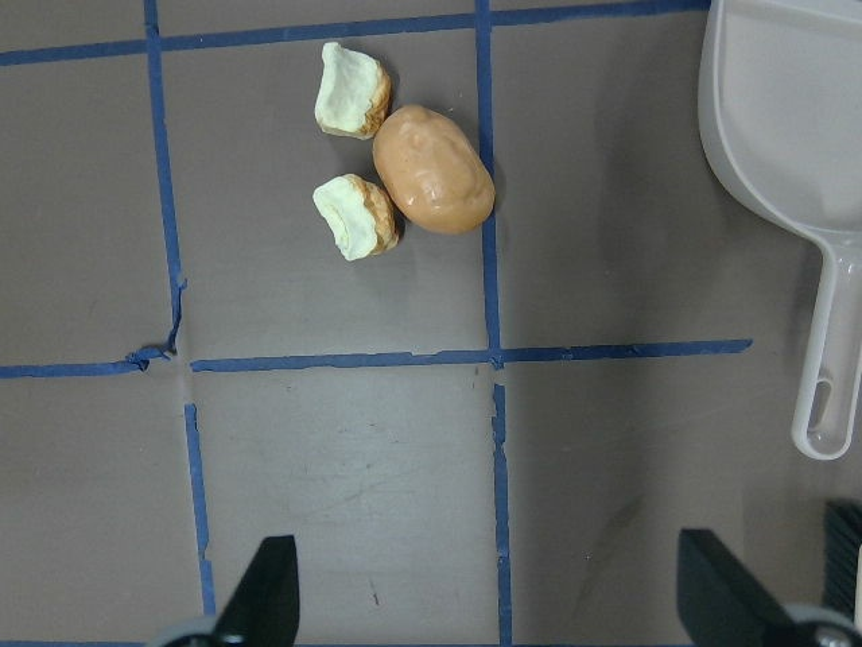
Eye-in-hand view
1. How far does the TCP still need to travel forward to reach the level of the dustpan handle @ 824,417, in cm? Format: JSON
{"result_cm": 21.7}
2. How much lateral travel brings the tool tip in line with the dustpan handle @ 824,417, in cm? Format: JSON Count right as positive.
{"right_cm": 22.2}
